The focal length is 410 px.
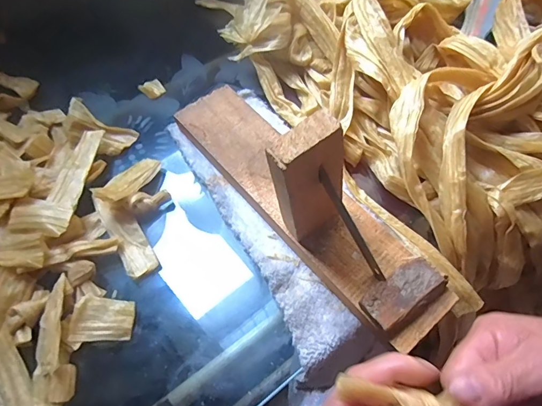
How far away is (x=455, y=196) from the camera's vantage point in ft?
1.004

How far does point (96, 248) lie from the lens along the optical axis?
1.079 feet

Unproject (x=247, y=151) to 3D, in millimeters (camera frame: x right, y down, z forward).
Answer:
(-18, -43, 353)

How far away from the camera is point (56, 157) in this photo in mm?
390

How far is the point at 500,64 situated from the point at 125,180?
339 millimetres

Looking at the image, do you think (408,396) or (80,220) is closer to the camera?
(408,396)

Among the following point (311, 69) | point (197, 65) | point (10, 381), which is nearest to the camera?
point (10, 381)

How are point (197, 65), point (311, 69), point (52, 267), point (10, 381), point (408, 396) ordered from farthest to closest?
point (197, 65) > point (311, 69) > point (52, 267) > point (10, 381) > point (408, 396)

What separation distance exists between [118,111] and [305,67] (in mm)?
188

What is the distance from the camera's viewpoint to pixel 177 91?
0.434 metres

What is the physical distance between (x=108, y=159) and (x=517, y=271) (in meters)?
0.377

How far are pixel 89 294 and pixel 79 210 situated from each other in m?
0.076

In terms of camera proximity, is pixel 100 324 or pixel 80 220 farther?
pixel 80 220

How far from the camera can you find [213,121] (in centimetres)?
37.4

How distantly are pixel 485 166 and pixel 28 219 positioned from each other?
36.7cm

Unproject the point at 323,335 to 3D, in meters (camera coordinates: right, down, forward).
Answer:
(0.038, 0.094, 0.288)

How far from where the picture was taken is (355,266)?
0.292m

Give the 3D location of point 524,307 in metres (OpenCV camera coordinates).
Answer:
(0.304, 0.126, 0.461)

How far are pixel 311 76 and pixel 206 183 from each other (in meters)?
0.148

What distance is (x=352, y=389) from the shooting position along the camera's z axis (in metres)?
0.194

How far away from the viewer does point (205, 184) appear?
0.366 meters

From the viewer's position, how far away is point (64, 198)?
345 mm
